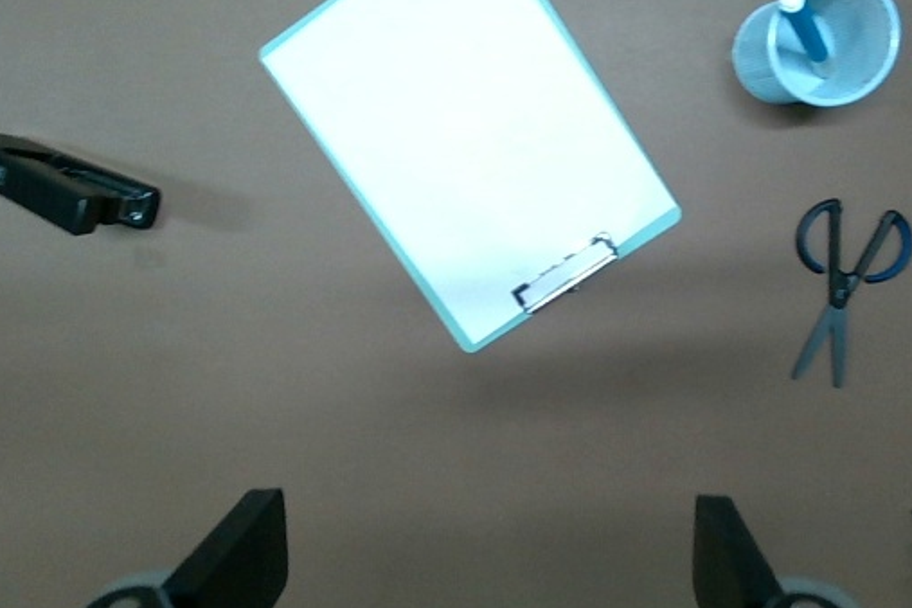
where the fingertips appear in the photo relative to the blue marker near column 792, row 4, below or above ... below
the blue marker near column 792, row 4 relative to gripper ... right: 176 millimetres, up: 190 millimetres, forward: 307 millimetres
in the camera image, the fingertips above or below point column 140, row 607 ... above
